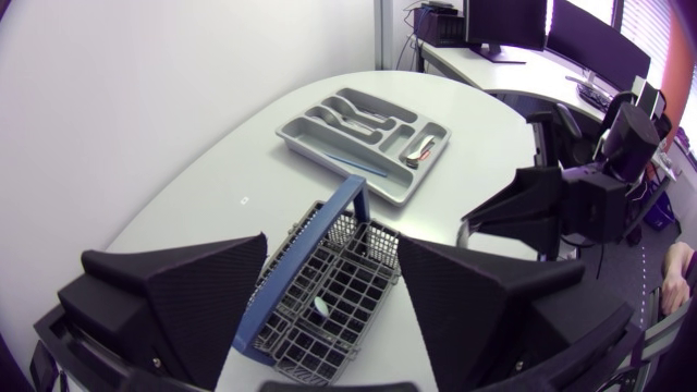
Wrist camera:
1. am i right that the spot at pixel <232, 372> is further from camera than the spot at pixel <415, 283>
(1) Yes
(2) No
(1)
2. Check whether the distance from the camera to the spot at pixel <141, 147> exceeds 20 centimetres.
(1) No
(2) Yes
(2)
3. the spot at pixel <445, 48> further than 91 centimetres from cam
(1) No
(2) Yes
(2)
